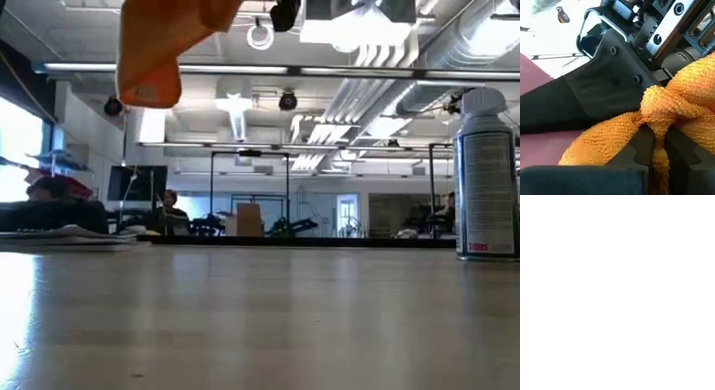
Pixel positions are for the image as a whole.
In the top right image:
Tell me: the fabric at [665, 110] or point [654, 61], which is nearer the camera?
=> fabric at [665, 110]
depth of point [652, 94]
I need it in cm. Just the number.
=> 8.6
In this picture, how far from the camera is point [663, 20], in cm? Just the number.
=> 10.7
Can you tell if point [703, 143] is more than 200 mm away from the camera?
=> no
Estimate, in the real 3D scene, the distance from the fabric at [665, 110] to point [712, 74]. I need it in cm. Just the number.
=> 3.2
